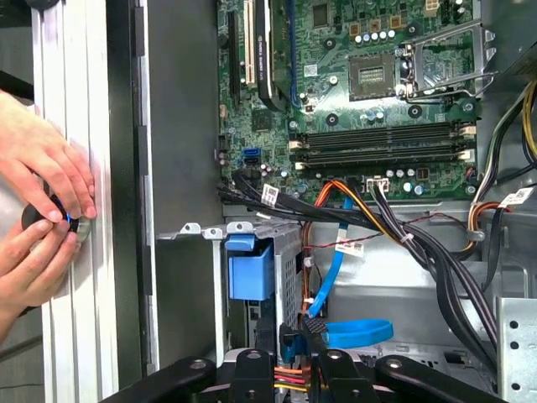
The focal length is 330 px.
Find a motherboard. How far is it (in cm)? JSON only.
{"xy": [317, 73], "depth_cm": 32.9}
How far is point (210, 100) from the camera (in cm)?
33.9
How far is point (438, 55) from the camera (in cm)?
29.4
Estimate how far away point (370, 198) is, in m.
0.301
